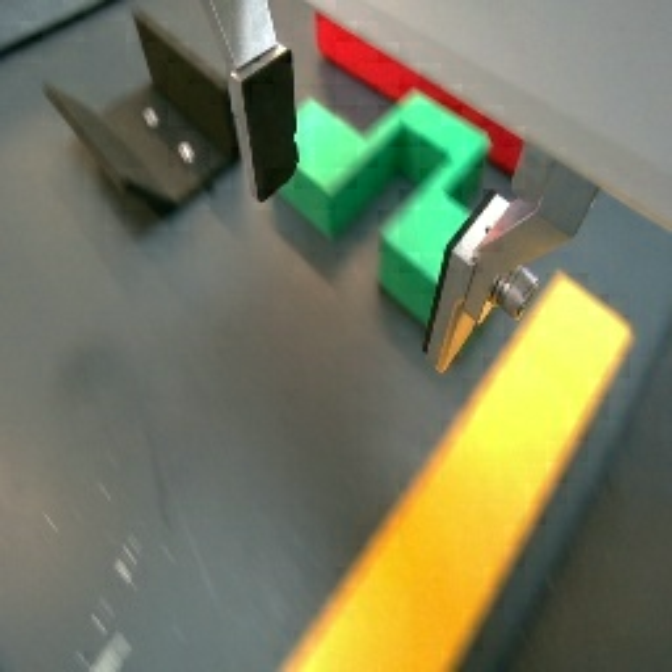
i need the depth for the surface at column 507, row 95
Approximately 2.5 in
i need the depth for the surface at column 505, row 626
Approximately 6.7 in
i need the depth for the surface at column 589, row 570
Approximately 6.4 in
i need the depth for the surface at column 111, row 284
Approximately 10.3 in
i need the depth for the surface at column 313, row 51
Approximately 15.0 in
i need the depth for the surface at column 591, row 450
Approximately 8.0 in
